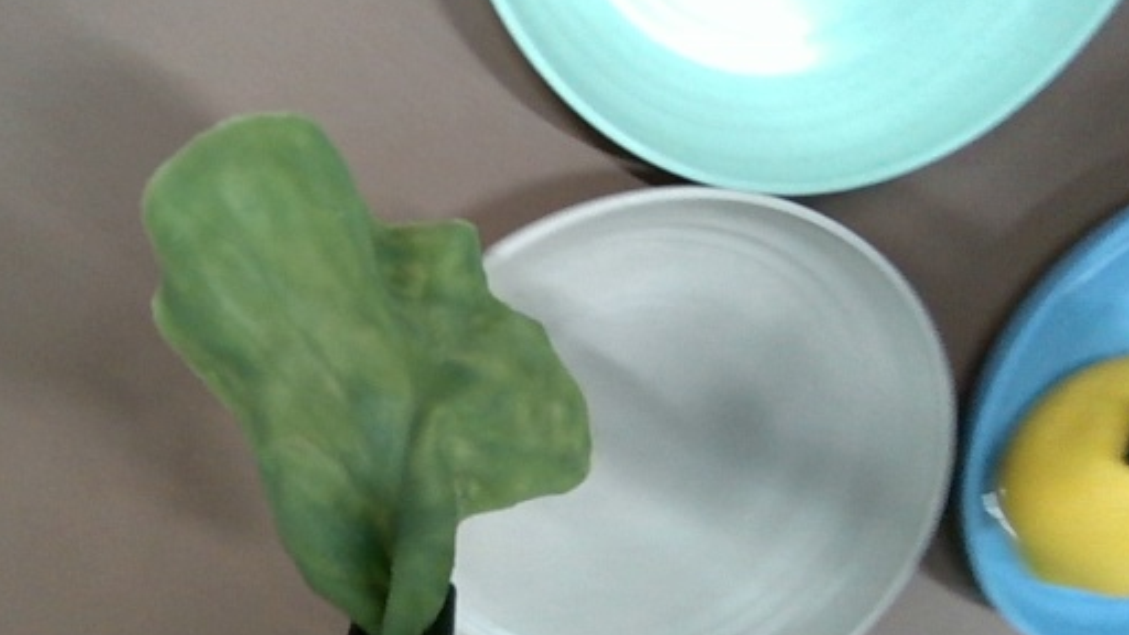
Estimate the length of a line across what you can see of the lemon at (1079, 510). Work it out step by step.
Real size ≈ 6.7 cm
Opposite edges: (1079, 371), (1079, 587)
Size in pixels = 587 - 371 = 216 px
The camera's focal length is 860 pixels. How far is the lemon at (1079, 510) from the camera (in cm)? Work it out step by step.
Distance = focal length · real size / size in pixels = 860 · 6.7 / 216 = 26.7 cm
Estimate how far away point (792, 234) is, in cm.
24.6
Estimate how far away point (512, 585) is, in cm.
28.1
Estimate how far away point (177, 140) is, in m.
0.232
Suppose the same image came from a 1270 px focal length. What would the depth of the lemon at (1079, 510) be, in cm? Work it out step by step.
Distance = focal length · real size / size in pixels = 1270 · 6.7 / 216 = 39.4 cm
